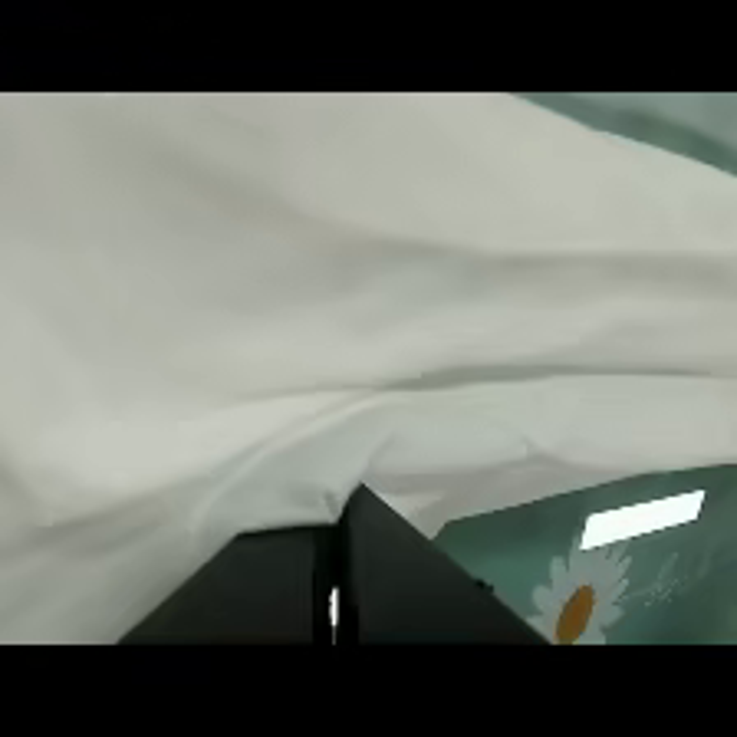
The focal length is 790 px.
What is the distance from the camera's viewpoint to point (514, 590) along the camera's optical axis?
0.440m

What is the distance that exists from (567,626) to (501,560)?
0.324 ft

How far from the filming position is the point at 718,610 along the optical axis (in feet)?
2.087

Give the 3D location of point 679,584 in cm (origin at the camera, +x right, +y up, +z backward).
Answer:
(24.5, -14.8, -57.7)

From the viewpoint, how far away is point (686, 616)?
1.963 ft

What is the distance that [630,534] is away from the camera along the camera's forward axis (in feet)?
1.668

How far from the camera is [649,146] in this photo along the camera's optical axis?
401 millimetres

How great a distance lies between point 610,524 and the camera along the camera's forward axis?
48.9 centimetres

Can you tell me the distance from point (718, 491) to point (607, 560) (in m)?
0.136

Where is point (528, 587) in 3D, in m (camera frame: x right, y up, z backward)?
(0.104, -0.117, -0.447)

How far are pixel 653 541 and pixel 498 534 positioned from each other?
0.569ft

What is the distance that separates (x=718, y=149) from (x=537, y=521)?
0.774ft

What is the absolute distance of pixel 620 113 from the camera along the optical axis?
1.269 feet

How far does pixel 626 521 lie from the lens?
19.74 inches

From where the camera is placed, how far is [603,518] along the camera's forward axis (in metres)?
0.481

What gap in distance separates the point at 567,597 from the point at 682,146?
26.8cm

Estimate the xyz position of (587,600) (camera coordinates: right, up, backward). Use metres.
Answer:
(0.153, -0.138, -0.496)
